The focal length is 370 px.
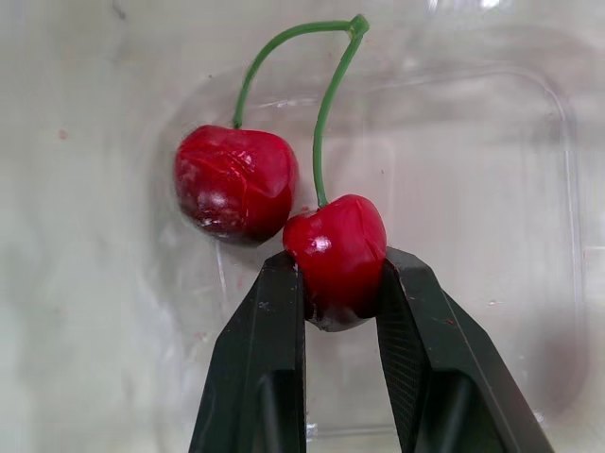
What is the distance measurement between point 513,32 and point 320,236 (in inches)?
2.75

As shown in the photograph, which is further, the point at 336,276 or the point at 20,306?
the point at 20,306

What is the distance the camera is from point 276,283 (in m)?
0.08

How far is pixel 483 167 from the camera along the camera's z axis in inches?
3.77

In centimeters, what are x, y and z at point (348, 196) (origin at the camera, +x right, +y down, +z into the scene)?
(1.1, -0.7, 9.0)

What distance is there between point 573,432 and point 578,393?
0.44 inches

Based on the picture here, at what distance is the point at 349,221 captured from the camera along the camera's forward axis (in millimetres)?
84

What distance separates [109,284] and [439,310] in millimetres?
91

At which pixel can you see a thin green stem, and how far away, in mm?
(323, 111), 97 mm

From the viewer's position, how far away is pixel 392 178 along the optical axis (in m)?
0.10

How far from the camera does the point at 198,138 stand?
85 millimetres

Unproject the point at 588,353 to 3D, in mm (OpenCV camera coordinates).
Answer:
(76, 34, 97)

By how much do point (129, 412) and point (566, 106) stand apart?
0.487ft

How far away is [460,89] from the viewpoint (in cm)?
9.4

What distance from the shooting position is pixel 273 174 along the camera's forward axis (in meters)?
0.09

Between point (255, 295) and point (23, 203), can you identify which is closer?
point (255, 295)

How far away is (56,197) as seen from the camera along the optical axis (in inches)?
4.20
